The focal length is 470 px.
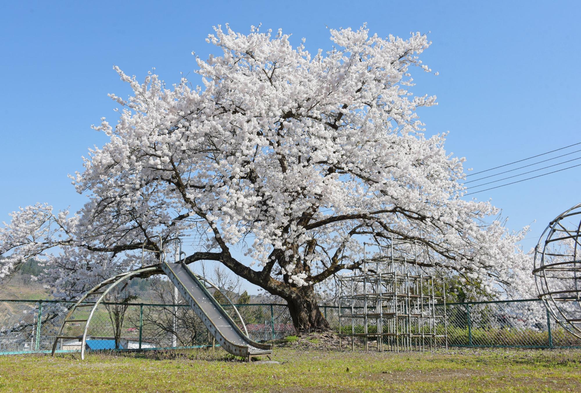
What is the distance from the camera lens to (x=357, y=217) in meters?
16.0

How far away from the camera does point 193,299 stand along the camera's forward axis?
39.2 feet

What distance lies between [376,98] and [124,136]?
340 inches

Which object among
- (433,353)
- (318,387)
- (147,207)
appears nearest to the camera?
(318,387)

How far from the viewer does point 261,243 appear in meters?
14.0

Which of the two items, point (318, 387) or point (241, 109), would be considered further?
point (241, 109)

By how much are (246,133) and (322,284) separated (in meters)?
9.92

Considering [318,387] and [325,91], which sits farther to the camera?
[325,91]

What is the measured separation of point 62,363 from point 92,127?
7502mm

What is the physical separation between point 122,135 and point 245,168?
3.85 metres

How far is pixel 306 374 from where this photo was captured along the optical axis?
825cm

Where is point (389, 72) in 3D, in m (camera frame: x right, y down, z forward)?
(3.31, -4.15, 15.77)

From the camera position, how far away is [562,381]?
276 inches

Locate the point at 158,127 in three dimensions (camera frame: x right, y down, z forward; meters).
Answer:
(-4.04, -2.12, 14.37)

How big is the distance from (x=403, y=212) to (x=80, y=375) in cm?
1125

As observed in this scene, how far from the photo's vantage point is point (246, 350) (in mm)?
10523

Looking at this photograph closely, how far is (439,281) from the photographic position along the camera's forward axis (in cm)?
1900

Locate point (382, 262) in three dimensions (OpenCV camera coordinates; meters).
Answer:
(2.86, 2.06, 14.65)

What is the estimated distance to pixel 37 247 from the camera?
1627 centimetres

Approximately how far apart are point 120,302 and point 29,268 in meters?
6.35

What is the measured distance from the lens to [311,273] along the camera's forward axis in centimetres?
1797

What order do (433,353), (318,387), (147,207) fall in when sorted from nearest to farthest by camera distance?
(318,387)
(433,353)
(147,207)
